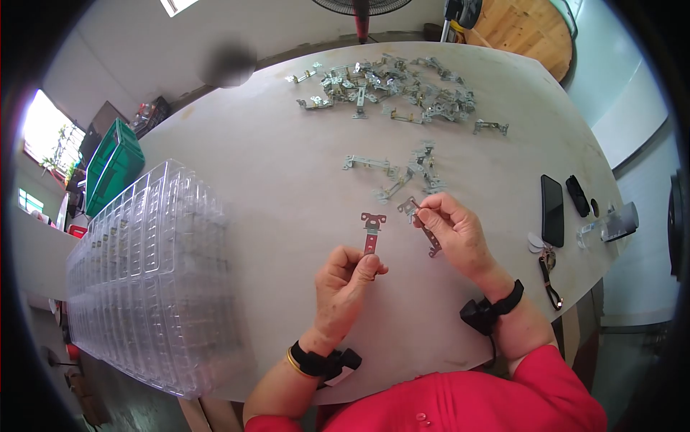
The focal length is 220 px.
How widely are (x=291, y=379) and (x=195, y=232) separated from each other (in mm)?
277

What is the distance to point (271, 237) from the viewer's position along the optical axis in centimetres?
40.3

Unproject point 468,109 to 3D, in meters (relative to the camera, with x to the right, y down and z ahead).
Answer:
(0.292, -0.280, 0.432)

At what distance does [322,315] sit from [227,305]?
170 mm

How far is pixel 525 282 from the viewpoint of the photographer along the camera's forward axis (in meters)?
0.315

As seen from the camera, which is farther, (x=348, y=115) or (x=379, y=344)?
(x=348, y=115)

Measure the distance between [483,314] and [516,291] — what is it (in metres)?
0.062

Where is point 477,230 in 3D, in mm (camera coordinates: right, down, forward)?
(172, 8, 261)

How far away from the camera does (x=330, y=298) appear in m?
0.263

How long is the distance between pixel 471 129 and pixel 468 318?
39.8 centimetres

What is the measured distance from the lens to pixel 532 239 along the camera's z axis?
0.343m

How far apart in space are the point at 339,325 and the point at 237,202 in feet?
1.096

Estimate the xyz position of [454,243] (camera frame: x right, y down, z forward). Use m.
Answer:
(0.139, 0.026, 0.268)

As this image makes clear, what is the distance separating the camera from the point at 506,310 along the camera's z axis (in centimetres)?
25.5

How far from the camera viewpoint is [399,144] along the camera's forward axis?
42.1 centimetres

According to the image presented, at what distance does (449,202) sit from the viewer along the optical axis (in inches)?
11.11

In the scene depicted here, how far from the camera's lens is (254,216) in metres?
0.419

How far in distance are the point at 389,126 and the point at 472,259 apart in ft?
1.058

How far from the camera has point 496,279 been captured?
0.834ft
